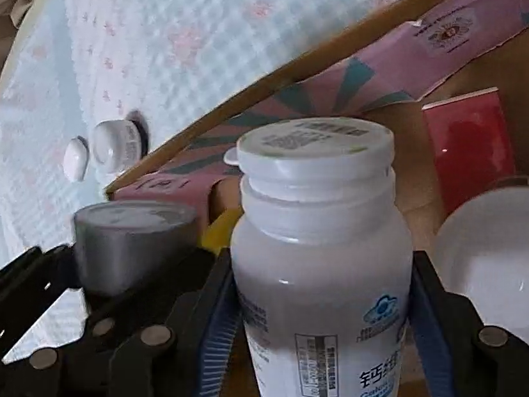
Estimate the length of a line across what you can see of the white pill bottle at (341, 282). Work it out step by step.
Actual size ≈ 4.4 cm
Opposite edges: (240, 299), (410, 271)
Size in pixels = sqrt((410 - 240)^2 + (299 - 271)^2) = 172 px
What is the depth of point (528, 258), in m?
0.121
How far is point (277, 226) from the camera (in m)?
0.089
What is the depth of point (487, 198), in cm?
12.8
